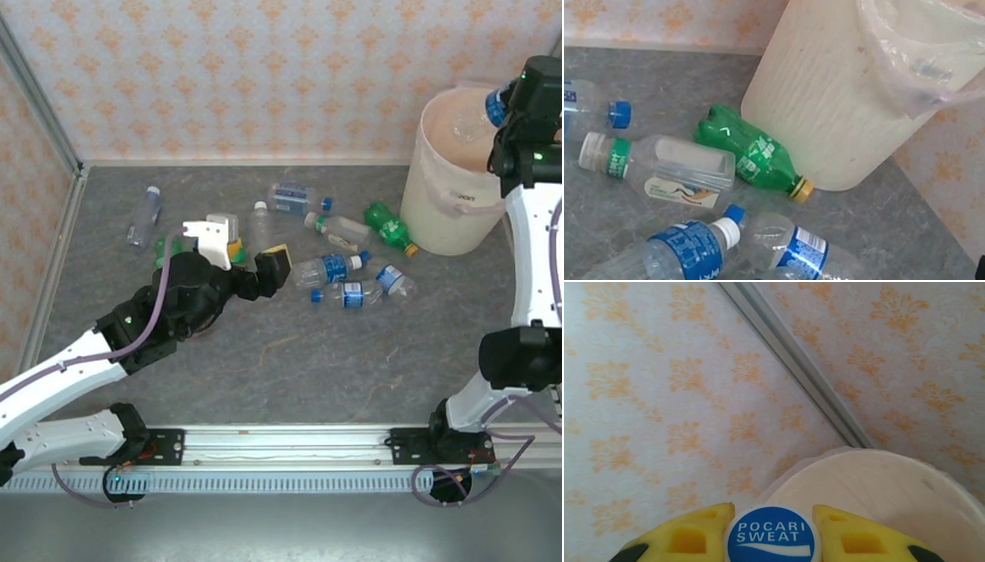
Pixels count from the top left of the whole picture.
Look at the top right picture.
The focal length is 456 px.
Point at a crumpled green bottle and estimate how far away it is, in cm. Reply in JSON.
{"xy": [753, 150], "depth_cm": 54.6}
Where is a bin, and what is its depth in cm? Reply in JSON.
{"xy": [829, 75], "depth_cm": 51.7}
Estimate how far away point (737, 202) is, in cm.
54.6
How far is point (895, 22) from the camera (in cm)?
44.7
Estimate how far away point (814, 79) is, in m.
0.532
